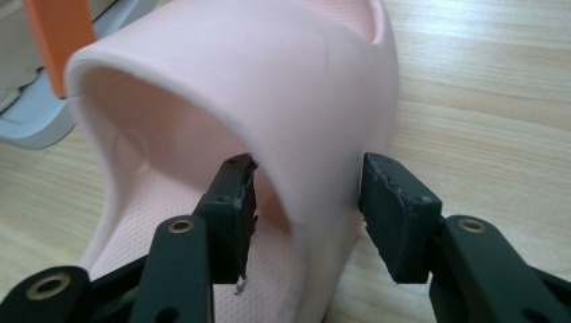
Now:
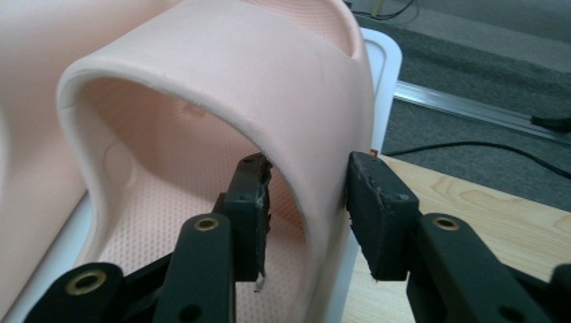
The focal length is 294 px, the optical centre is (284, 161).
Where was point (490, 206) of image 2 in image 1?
out of view
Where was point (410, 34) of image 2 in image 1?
out of view
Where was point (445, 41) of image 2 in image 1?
out of view
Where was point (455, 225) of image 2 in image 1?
on the gripper
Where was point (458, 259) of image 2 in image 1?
on the gripper
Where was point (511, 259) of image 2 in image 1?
out of view
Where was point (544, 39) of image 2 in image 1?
out of view
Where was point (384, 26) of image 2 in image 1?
out of view
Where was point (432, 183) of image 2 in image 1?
out of view
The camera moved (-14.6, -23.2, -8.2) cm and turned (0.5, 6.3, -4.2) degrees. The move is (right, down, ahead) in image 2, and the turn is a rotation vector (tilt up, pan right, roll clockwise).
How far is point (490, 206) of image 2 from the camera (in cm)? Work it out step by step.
In image 1: out of view, so can't triangulate
Estimated depth ≈ 31.0 cm
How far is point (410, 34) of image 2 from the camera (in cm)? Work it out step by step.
In image 1: out of view, so can't triangulate
Estimated depth ≈ 131.5 cm
